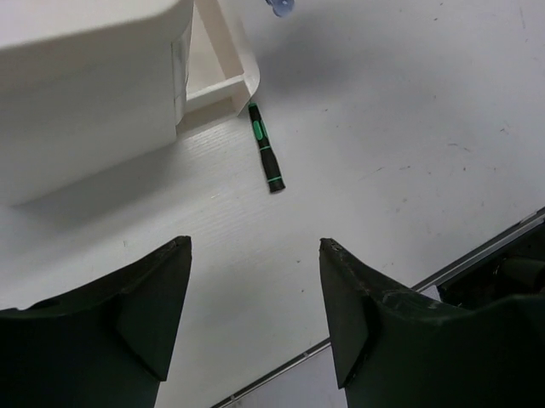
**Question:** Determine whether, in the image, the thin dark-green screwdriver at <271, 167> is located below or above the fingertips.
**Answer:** above

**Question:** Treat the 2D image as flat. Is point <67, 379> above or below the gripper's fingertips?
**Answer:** below

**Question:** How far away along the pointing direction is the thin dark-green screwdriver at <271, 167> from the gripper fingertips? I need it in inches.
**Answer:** 7.1 inches

